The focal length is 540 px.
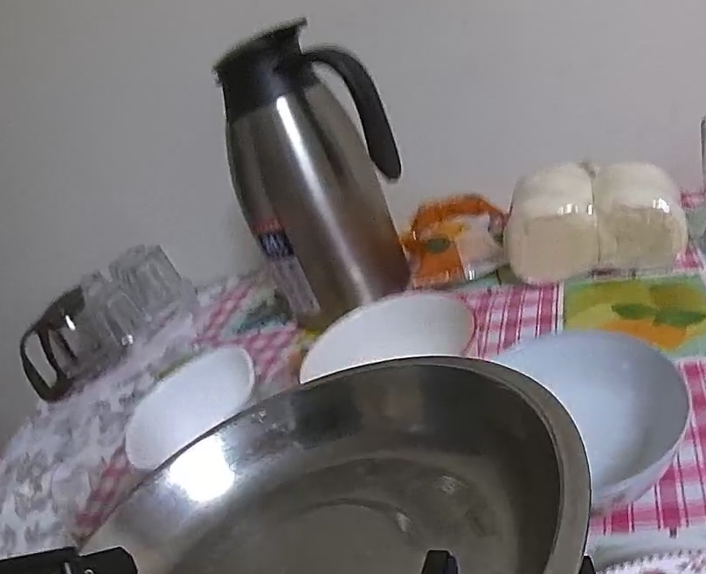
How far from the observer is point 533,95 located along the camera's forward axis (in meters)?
0.531

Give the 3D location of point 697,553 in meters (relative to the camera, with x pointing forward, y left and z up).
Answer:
(0.154, -0.129, -0.098)

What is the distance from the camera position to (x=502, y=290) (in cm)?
43.4

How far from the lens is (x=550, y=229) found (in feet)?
1.274

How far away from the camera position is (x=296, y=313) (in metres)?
0.507

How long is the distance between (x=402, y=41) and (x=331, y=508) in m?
0.506

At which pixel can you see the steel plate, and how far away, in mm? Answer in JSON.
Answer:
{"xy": [333, 537], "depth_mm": 183}

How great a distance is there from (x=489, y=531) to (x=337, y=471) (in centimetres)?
8.2

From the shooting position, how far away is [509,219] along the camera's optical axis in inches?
16.19

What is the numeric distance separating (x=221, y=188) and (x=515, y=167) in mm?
377

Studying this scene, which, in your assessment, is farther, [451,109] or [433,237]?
[451,109]

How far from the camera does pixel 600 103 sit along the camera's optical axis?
0.509 m

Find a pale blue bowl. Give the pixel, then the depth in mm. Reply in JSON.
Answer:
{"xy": [604, 406], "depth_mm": 253}

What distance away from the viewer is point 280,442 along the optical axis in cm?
23.7

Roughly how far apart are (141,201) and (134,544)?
0.634 metres

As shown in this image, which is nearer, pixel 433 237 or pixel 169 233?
pixel 433 237

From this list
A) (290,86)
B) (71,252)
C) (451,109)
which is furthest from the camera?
(71,252)

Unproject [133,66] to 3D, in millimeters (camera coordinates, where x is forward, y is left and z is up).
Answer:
(662, 317, 316)

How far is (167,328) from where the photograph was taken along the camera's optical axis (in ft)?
2.243
